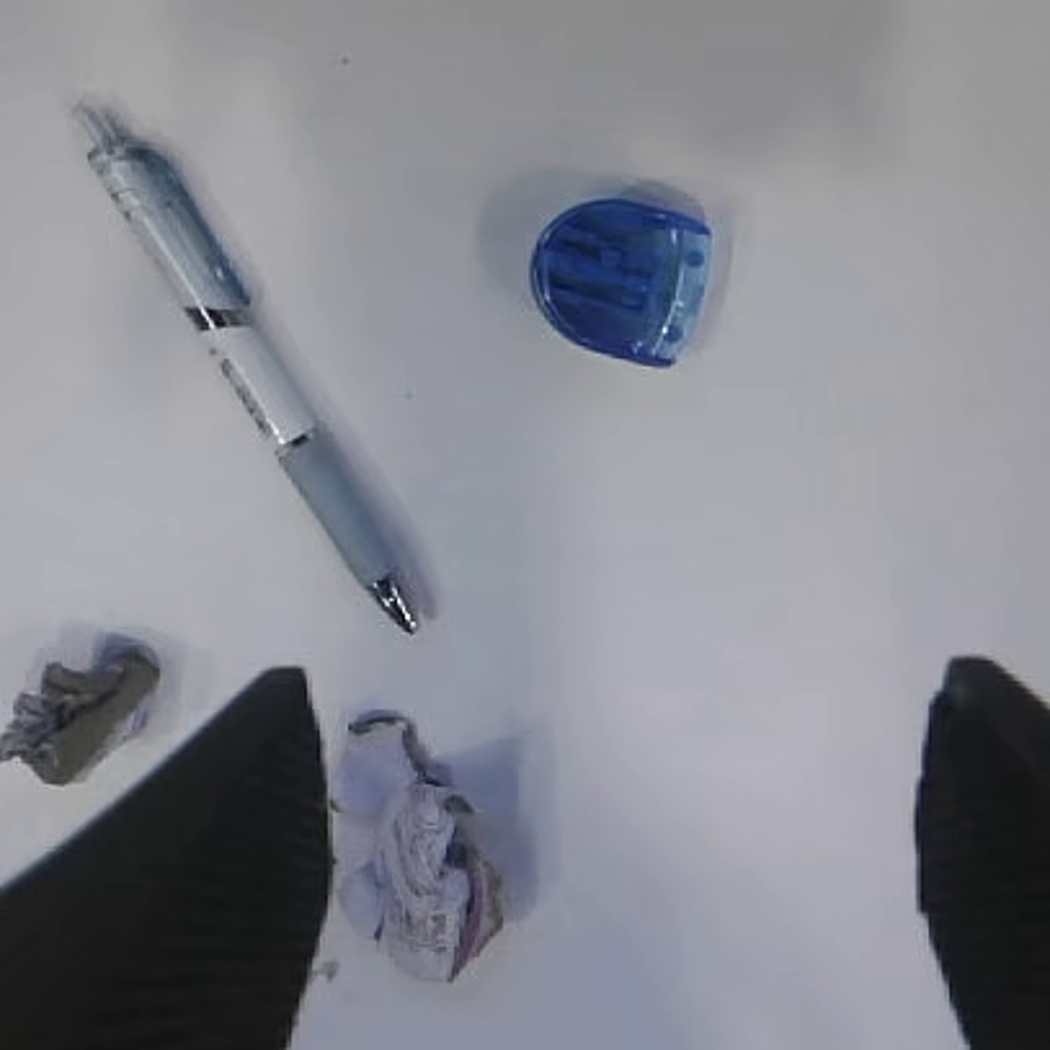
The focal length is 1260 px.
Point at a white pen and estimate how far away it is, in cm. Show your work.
Pixel: (143, 184)
Edges: (93, 107), (417, 616)
Apparent size = √((417 - 93)² + (616 - 107)²) = 603 px
Real size ≈ 14.7 cm
Distance from the camera = focal length · real size / apparent size = 1260 · 14.7 / 603 = 30.7 cm
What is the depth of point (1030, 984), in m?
0.094
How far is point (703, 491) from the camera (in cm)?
31.5
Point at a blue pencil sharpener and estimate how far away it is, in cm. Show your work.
Pixel: (617, 269)
Edges: (532, 256), (703, 298)
Apparent size = √((703 - 532)² + (298 - 256)²) = 176 px
Real size ≈ 4.1 cm
Distance from the camera = focal length · real size / apparent size = 1260 · 4.1 / 176 = 29.4 cm
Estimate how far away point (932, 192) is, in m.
0.305
